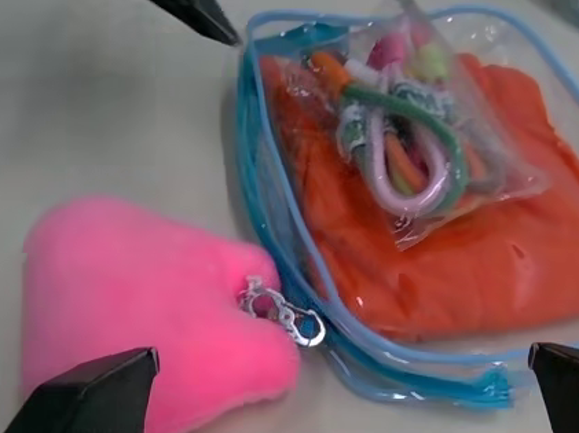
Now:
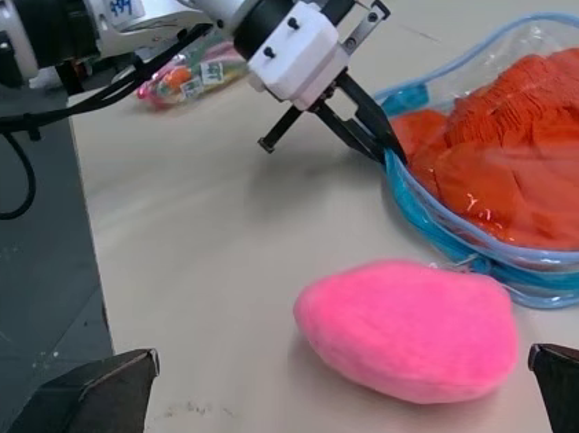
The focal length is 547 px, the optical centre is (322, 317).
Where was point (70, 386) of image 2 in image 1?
on the gripper
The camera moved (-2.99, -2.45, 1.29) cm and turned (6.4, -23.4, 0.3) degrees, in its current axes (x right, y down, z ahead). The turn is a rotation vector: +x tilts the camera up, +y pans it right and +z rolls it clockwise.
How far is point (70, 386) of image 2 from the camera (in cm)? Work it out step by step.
In image 1: it moves with the camera, so can't triangulate
Depth by eye ≈ 7.5 cm
